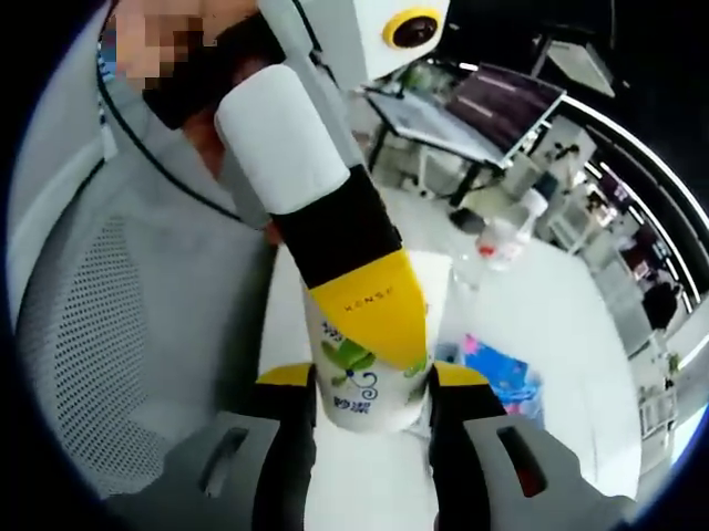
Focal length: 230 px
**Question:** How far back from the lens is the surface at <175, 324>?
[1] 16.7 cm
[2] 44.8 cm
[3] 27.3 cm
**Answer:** 1

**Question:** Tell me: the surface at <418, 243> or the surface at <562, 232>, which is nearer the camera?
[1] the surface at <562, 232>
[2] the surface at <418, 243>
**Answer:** 2

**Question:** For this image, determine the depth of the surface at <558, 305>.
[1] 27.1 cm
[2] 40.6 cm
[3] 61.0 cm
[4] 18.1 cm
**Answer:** 2

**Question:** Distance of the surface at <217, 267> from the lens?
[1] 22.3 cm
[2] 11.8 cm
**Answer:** 1

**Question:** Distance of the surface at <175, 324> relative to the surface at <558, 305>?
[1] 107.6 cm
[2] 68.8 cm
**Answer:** 2

